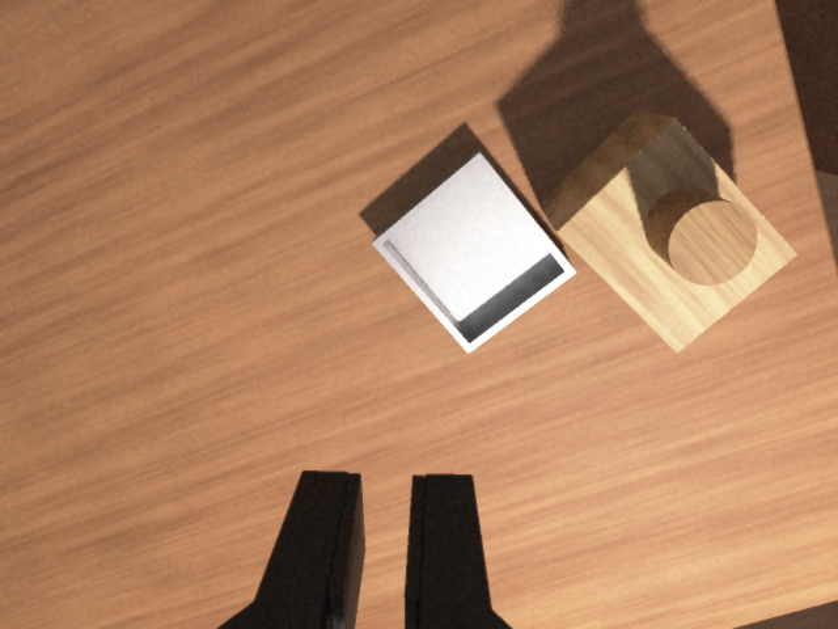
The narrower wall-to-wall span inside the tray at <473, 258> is 6 cm.
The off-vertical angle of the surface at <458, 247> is 90 degrees.
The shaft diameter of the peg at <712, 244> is 3 cm.
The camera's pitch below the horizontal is 70 degrees.
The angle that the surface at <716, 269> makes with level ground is 0 degrees.
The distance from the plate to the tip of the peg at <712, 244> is 3 cm.
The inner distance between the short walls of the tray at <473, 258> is 7 cm.
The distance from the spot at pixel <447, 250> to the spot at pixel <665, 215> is 12 cm.
